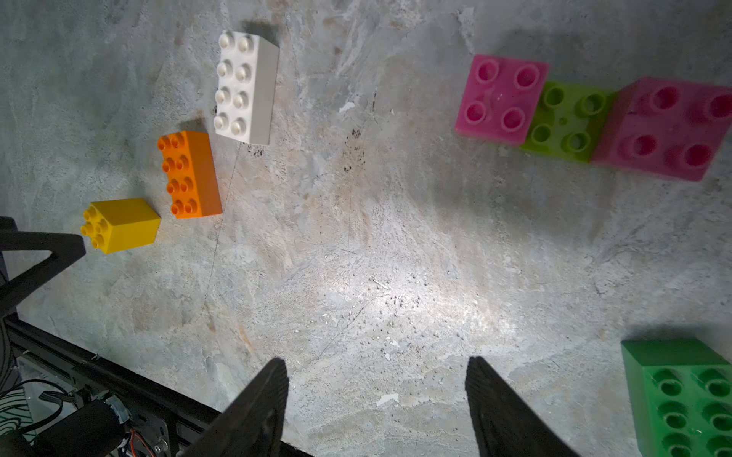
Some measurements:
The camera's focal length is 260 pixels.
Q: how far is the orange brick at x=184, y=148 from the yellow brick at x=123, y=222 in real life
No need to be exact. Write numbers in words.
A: nine centimetres
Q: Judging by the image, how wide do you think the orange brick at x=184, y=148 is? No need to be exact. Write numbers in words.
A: four centimetres
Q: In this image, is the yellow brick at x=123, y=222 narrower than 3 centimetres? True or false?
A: false
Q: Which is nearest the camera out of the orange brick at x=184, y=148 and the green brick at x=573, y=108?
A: the green brick
